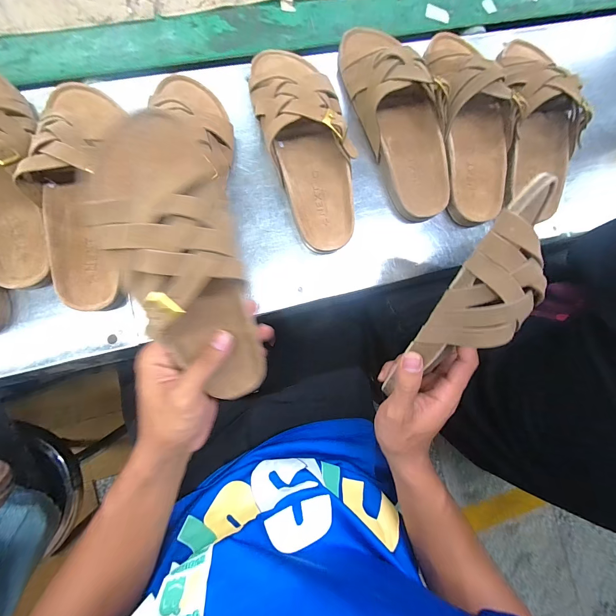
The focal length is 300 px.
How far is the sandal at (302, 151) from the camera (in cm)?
34.3
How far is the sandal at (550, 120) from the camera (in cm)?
37.8
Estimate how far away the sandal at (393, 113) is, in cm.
35.8
